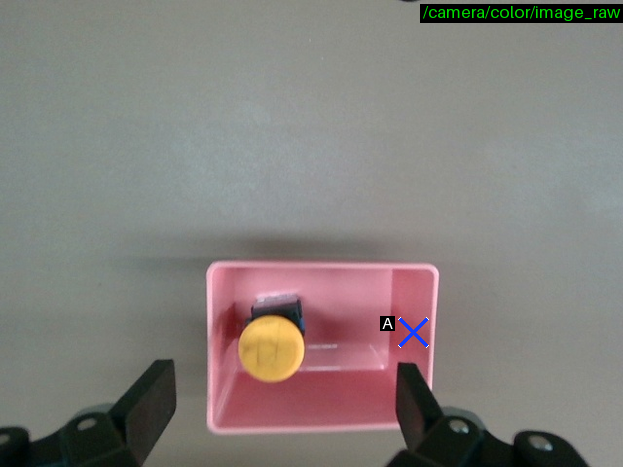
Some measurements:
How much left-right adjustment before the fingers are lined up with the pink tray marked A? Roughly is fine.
3 inches to the right, more or less.
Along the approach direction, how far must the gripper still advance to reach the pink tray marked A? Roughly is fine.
4 inches forward.
